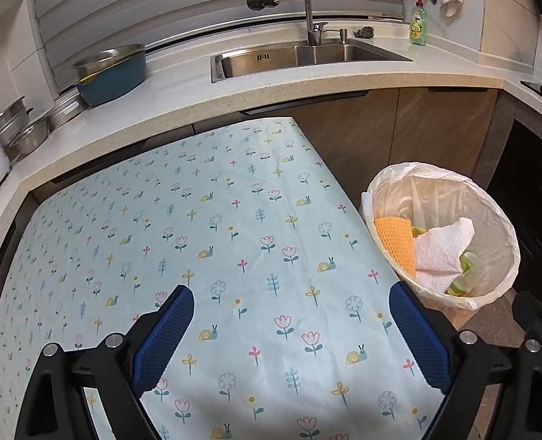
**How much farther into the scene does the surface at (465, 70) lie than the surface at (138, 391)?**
48.1 centimetres

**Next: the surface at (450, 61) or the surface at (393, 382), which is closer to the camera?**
the surface at (393, 382)

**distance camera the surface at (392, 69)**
50.9 centimetres

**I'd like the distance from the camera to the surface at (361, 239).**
27.5 centimetres

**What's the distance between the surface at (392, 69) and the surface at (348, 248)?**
51.2 centimetres

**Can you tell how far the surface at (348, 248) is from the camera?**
27.0 centimetres

